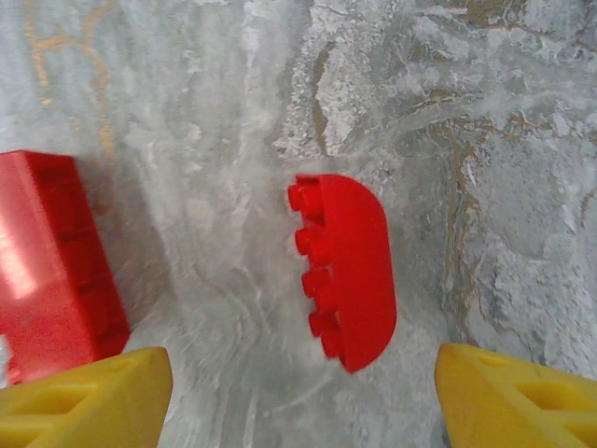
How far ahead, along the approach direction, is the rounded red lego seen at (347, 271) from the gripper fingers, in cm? About 2 cm, forward only.
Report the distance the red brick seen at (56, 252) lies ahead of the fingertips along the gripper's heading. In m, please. Approximately 0.01 m.
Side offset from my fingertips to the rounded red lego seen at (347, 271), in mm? My estimate is 13 mm to the right.
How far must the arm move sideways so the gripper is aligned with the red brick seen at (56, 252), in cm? Should be 6 cm to the left.
